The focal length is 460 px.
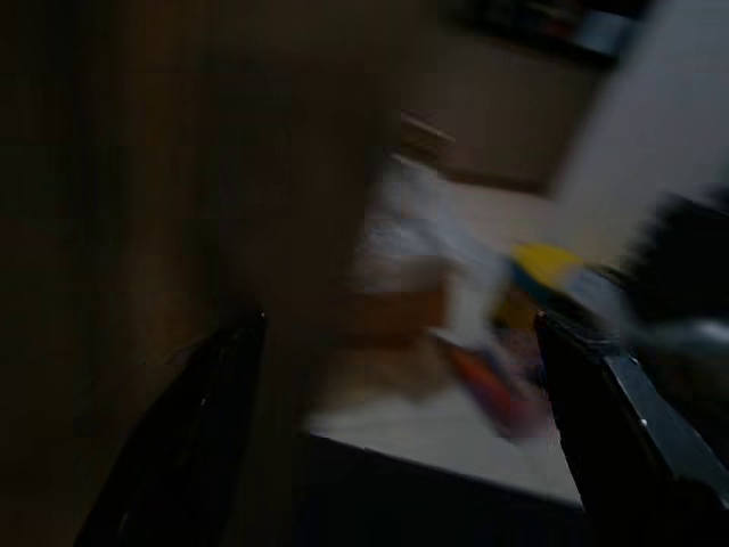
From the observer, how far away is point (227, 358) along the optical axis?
0.086m

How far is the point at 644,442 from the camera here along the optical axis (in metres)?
0.072
